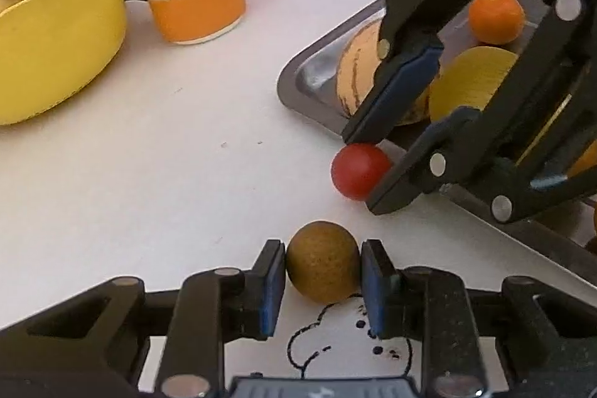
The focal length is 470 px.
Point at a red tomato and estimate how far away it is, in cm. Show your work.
Pixel: (361, 164)
Edge pixels: (339, 191), (375, 146)
Size in pixels = sqrt((375 - 339)**2 + (191 - 146)**2) = 58 px
True size ~ 2.2 cm
Distance from the camera = focal length * true size / size in pixels = 470 * 2.2 / 58 = 17.8 cm
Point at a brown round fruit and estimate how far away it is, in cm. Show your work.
Pixel: (323, 254)
Edge pixels: (323, 221), (323, 304)
Size in pixels = 304 - 221 = 83 px
True size ~ 2.8 cm
Distance from the camera = focal length * true size / size in pixels = 470 * 2.8 / 83 = 15.9 cm
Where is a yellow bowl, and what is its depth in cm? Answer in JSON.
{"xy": [48, 44], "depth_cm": 26.8}
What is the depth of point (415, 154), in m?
0.145
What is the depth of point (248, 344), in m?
0.150
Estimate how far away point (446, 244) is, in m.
0.168
